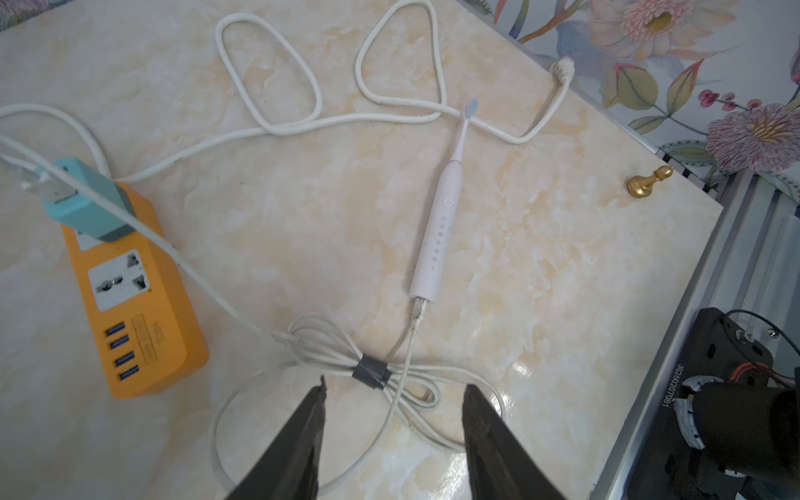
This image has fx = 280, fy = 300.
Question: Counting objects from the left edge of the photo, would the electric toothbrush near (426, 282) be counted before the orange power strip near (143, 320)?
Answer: no

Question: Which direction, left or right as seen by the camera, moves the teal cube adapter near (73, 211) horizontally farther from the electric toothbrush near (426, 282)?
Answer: left

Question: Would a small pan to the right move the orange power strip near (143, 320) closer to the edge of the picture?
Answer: yes

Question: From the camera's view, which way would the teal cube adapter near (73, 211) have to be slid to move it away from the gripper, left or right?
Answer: left

